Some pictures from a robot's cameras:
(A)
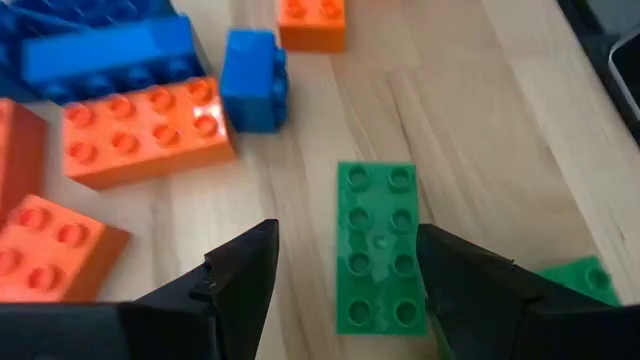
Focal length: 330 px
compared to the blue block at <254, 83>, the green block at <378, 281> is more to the right in this shot.
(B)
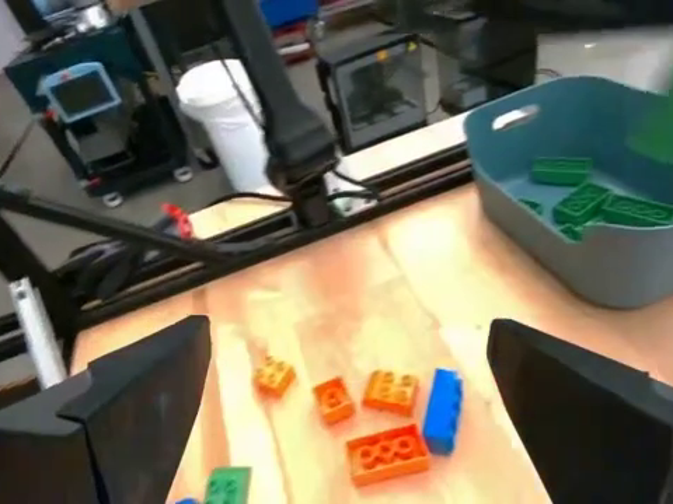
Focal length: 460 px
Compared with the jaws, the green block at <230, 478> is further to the left in the image.
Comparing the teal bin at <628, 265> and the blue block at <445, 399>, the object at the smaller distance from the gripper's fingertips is the blue block.
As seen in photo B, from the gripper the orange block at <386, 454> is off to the right.
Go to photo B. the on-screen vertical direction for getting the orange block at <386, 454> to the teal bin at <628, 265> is up
